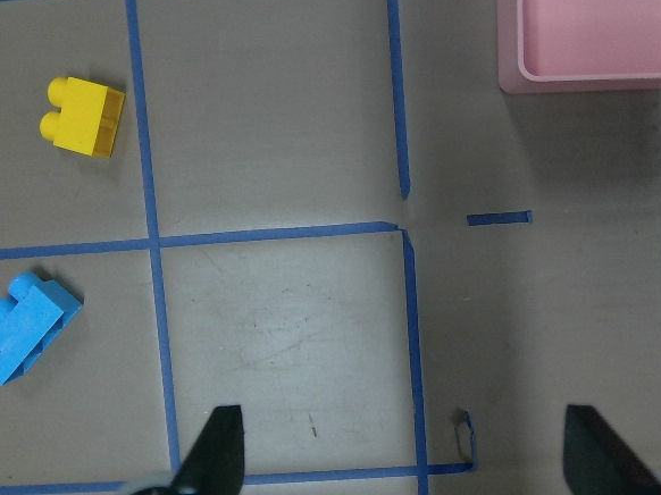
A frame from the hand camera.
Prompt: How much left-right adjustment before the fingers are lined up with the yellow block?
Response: Should be 26.2 cm left.

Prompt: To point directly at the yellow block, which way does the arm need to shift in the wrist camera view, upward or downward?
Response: It's up.

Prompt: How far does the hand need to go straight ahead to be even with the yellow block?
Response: Roughly 31.3 cm ahead of the tips.

